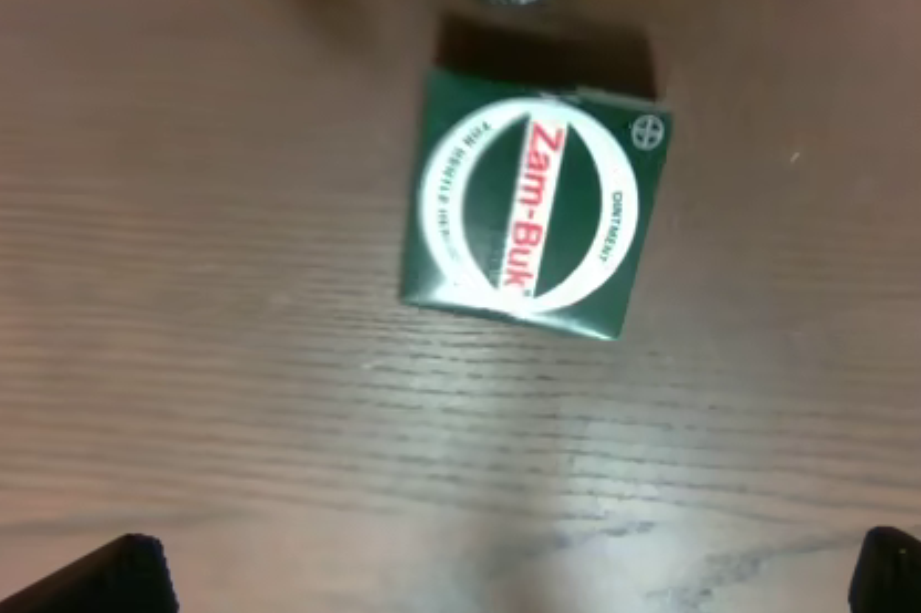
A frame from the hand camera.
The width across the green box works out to 61 millimeters.
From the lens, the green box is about 183 millimeters away.
